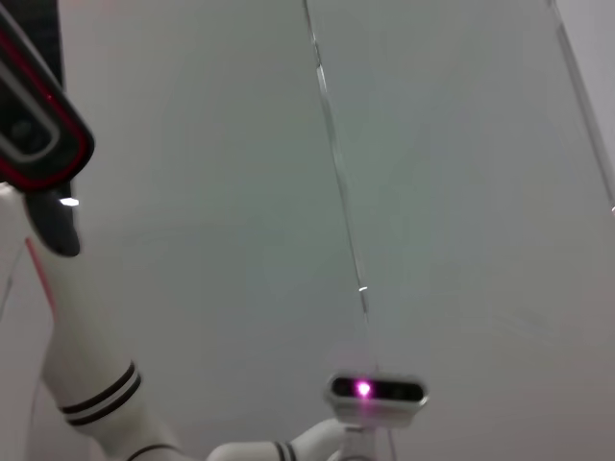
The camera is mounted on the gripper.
depth of the point at (110, 17)
Answer in inches.

37.1

Give me the depth of the point at (113, 299). Answer in inches.

32.4

Tell me the distance from the viewpoint to the point at (372, 150). Answer in inches.

36.0

